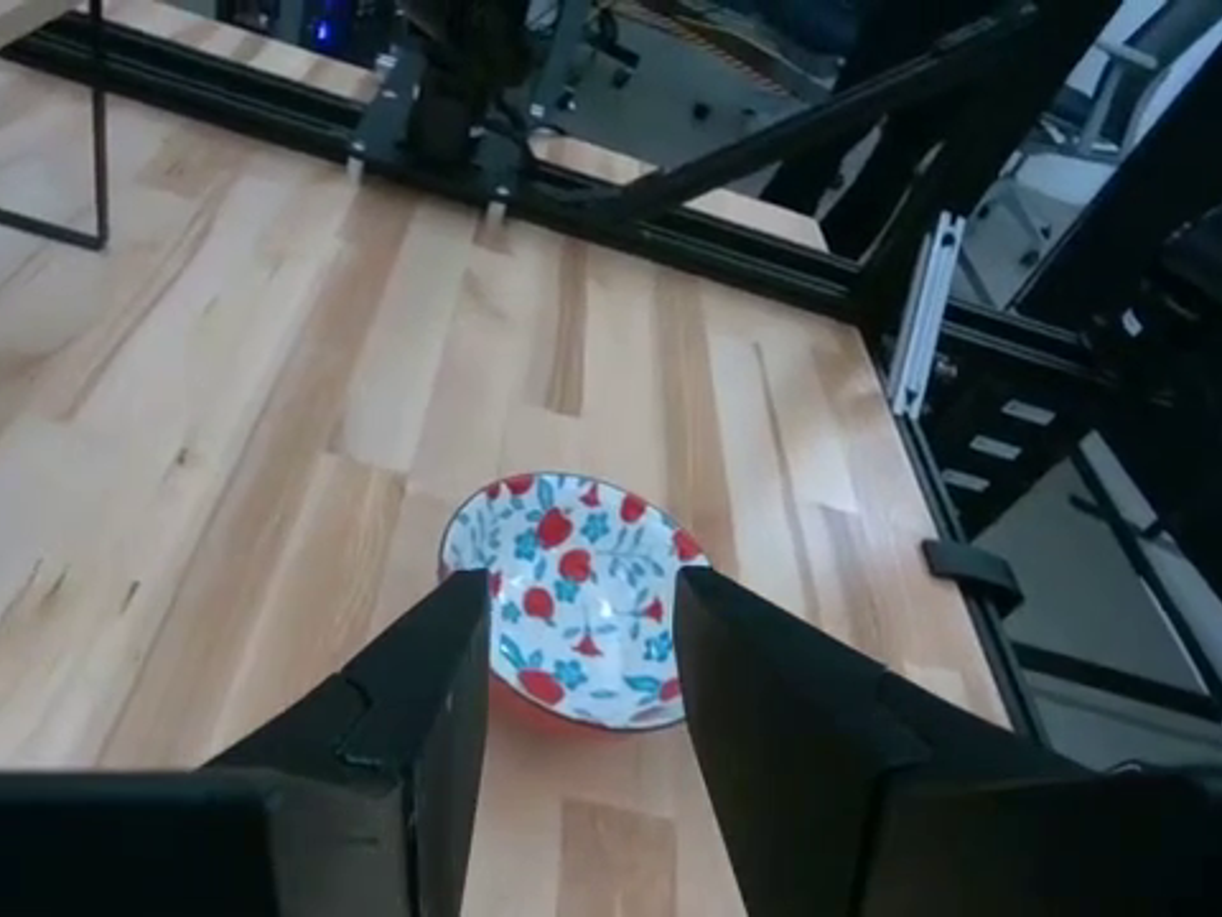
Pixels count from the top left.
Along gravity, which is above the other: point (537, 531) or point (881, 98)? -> point (881, 98)
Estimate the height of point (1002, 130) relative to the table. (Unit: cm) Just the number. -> 17
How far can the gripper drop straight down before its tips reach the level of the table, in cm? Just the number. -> 21
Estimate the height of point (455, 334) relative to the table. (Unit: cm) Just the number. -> 0
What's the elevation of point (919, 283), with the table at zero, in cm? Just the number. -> 7
